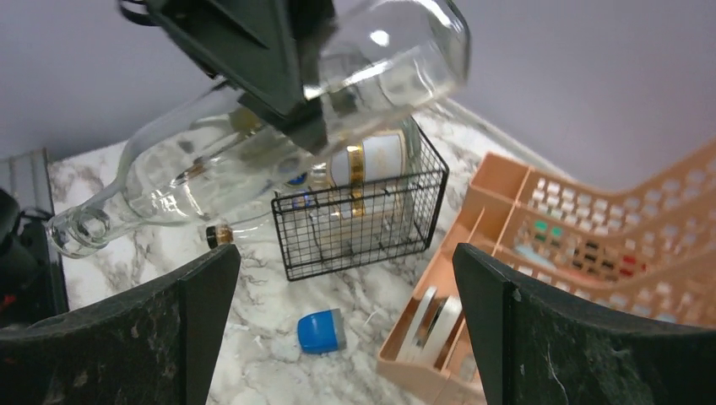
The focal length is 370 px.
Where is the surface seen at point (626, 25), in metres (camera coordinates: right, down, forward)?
(0.353, -0.237, 0.478)

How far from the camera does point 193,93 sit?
727mm

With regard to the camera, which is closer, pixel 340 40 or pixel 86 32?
pixel 340 40

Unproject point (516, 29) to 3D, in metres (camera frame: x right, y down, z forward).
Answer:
(0.261, -0.294, 0.606)

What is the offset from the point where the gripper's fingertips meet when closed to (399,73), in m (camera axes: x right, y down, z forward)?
(0.025, -0.084, 0.032)

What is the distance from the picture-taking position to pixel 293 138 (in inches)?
7.39

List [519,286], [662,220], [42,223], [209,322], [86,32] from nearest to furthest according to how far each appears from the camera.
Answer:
1. [519,286]
2. [209,322]
3. [662,220]
4. [42,223]
5. [86,32]

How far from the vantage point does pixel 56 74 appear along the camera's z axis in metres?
0.585

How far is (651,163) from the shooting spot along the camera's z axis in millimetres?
521

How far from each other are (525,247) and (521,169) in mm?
111

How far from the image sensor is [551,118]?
0.620m

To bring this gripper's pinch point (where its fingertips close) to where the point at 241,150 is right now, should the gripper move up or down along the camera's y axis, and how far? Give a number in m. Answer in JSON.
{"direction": "up", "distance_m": 0.048}

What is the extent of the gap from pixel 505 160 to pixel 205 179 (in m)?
0.436

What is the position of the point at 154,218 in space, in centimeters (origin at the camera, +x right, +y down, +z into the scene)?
(-12.3, 0.8, 21.8)

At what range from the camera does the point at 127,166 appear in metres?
0.211

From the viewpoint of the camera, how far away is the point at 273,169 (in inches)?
8.03

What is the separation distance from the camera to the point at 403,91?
185 millimetres

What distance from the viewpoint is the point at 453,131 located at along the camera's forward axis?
0.715 metres

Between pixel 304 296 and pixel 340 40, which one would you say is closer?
pixel 340 40

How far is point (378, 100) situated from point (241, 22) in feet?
0.248

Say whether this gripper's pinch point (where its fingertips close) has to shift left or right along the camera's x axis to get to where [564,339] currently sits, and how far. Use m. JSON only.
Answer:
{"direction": "right", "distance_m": 0.046}

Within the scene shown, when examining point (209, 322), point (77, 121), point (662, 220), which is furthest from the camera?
point (77, 121)

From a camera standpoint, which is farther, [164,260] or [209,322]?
[164,260]

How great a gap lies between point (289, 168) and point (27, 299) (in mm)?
458

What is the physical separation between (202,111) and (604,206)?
51.4cm

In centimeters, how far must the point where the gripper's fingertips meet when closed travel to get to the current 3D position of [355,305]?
32.3

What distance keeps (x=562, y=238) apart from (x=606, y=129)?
220mm
